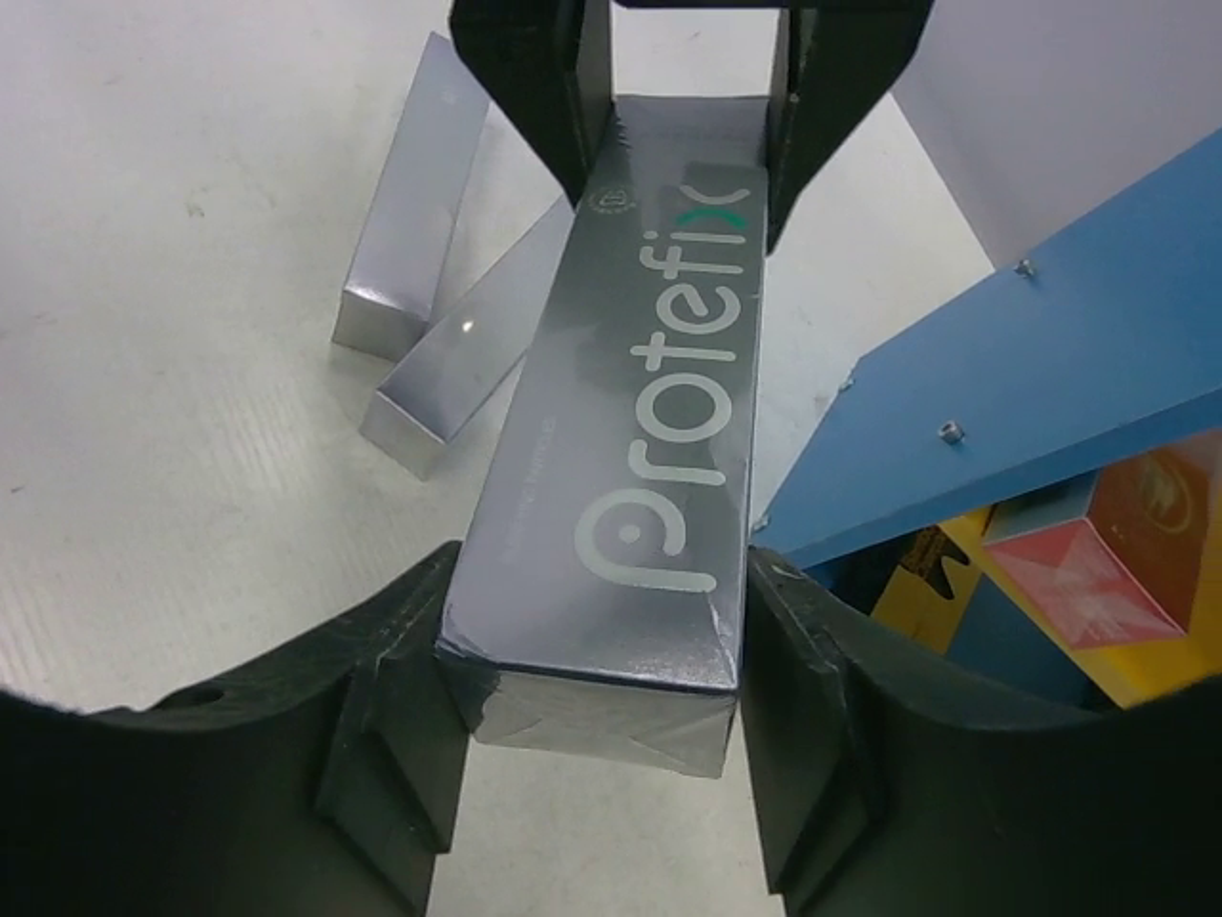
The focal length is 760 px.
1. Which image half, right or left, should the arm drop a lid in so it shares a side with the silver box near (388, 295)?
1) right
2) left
2) left
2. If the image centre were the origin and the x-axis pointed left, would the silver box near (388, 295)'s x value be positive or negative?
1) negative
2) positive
2) positive
